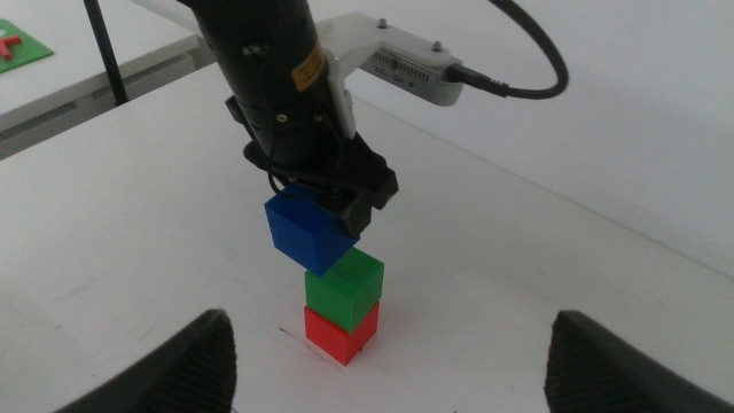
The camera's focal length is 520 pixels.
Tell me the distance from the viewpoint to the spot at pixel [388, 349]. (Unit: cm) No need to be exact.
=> about 50 centimeters
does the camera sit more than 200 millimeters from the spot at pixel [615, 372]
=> no
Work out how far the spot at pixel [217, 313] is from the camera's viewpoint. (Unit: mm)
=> about 107 millimeters
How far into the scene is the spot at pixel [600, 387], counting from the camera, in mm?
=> about 96 millimeters
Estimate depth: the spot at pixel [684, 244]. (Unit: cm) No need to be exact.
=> about 61 centimeters
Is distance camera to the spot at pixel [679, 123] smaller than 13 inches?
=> no
